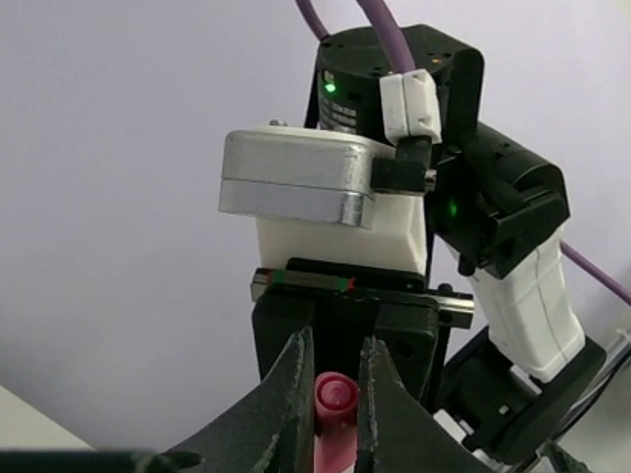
1. Answer this for the image: the point at [74, 221] closer to the camera than the point at [458, 230]? (Y/N)
N
2. Work out which of the point at [284, 453] and the point at [195, 293] is closer to the camera.
That's the point at [284, 453].
3. The point at [284, 392] is how far from the camera? In millimetres, please.
Roughly 103 mm from the viewpoint.
